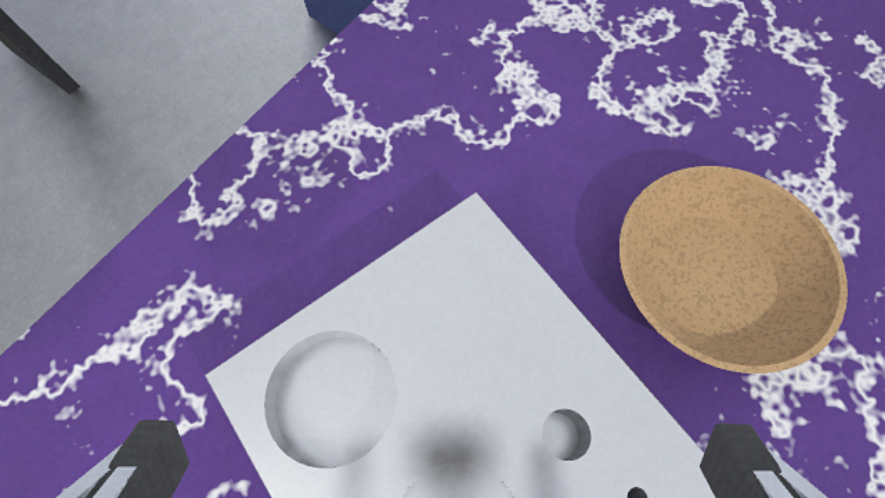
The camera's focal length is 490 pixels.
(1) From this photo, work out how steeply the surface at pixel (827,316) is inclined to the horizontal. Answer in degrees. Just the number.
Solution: 59
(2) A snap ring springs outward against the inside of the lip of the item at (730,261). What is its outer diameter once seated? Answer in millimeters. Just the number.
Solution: 93
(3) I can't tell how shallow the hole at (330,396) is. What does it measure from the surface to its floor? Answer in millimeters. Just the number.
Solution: 13
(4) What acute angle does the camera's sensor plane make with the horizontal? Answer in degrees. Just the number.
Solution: 22
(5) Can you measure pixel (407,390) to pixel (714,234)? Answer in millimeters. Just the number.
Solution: 171
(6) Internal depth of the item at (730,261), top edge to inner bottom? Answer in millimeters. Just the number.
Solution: 18
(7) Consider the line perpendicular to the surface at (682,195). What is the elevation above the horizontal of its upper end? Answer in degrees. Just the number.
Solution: 42
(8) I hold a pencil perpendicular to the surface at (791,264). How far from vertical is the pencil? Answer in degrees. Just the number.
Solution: 45
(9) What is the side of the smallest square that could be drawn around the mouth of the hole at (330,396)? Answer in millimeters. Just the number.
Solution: 54
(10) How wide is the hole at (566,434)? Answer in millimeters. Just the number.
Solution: 19
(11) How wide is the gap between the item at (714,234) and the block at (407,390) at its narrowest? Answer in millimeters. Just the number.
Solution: 21
